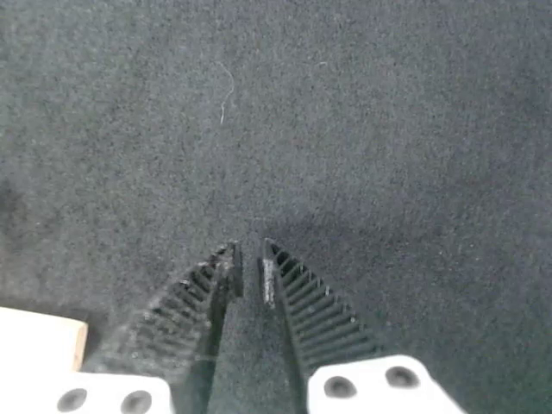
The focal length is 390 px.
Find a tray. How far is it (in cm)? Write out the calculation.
Location: (39, 341)
Opposite edges: (43, 314), (43, 373)
Apparent size = 373 - 314 = 59 px
True size ≈ 2.0 cm
Distance from the camera = focal length · true size / apparent size = 390 · 2.0 / 59 = 13.2 cm
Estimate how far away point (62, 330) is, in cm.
13.5
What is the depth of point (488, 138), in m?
0.147
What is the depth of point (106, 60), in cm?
14.1
